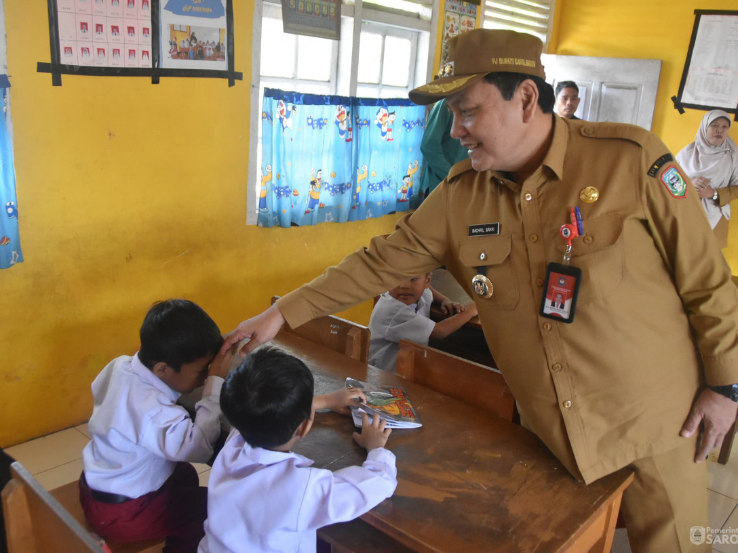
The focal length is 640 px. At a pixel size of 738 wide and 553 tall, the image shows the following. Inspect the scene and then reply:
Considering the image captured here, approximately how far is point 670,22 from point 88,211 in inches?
191

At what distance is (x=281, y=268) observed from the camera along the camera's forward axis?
12.7 ft

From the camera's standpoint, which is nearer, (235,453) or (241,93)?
(235,453)

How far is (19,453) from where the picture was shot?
2845 mm

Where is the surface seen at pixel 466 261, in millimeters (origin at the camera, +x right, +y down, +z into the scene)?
(245, -38, 1611)

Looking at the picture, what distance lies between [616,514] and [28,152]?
8.35ft

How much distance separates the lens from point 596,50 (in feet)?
19.1

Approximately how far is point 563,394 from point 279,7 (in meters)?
2.81

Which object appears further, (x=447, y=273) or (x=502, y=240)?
(x=447, y=273)

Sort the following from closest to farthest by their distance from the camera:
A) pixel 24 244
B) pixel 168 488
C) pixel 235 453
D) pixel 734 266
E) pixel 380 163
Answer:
pixel 235 453
pixel 168 488
pixel 24 244
pixel 380 163
pixel 734 266

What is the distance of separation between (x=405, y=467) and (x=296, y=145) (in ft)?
8.08

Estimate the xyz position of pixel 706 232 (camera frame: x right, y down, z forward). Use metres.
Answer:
(0.73, -0.10, 1.38)

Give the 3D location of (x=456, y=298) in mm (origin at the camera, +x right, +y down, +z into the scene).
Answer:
(450, 114, 3307)

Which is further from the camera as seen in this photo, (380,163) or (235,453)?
(380,163)

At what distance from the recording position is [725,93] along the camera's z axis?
504 cm

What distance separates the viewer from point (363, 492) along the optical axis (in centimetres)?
134

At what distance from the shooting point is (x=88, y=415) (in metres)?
3.14

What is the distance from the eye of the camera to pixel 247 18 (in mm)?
3285

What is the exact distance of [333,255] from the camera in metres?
4.17

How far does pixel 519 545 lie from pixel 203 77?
8.81 ft

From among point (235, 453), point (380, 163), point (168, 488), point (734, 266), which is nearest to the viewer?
point (235, 453)

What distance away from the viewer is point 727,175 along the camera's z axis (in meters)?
4.61

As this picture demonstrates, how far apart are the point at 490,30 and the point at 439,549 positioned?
42.8 inches
